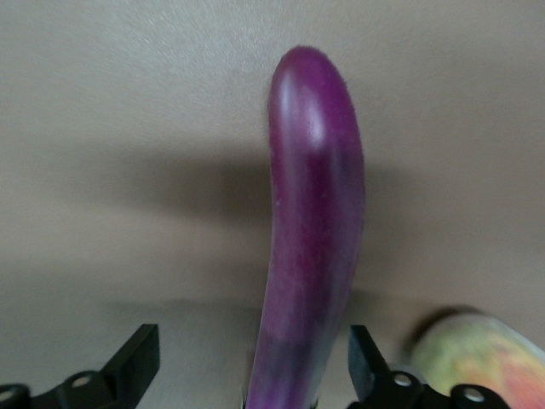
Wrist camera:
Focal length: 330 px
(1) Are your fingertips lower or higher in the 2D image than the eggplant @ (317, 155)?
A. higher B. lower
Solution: B
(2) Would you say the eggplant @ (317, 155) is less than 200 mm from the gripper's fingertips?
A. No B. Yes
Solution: B
